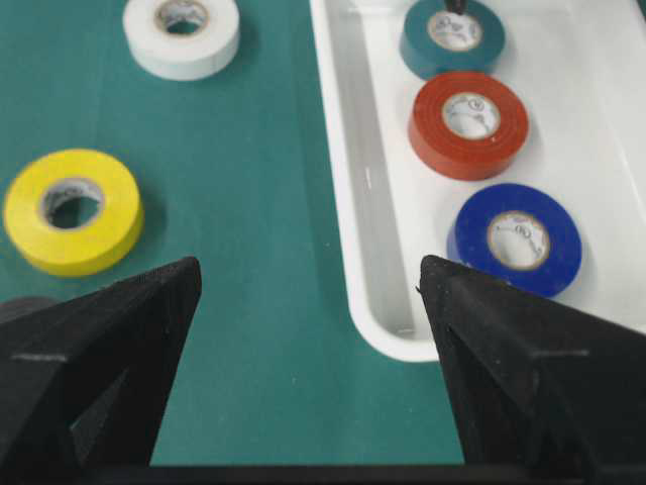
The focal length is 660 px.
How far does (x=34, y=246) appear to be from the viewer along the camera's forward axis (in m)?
0.34

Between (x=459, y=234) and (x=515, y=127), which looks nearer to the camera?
(x=459, y=234)

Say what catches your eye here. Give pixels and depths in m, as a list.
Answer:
- yellow roll [74,209]: 0.373 m

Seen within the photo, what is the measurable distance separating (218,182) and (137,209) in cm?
5.3

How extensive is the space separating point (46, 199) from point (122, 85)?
99 mm

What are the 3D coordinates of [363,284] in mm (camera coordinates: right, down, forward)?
(22, 16, 327)

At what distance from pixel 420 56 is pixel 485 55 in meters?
0.04

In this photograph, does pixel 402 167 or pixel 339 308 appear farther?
pixel 402 167

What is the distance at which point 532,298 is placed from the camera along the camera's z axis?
0.12 meters

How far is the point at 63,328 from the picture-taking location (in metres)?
0.10

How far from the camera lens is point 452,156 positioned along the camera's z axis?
0.39m

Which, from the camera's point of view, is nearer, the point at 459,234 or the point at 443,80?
the point at 459,234

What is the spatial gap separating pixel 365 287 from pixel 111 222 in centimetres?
14.1

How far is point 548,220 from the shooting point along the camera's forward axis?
0.37 m

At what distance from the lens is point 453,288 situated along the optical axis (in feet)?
0.41

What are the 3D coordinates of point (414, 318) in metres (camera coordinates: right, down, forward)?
(0.052, 0.037, 0.362)

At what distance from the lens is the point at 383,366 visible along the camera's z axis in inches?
13.72

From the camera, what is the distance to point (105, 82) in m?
0.41
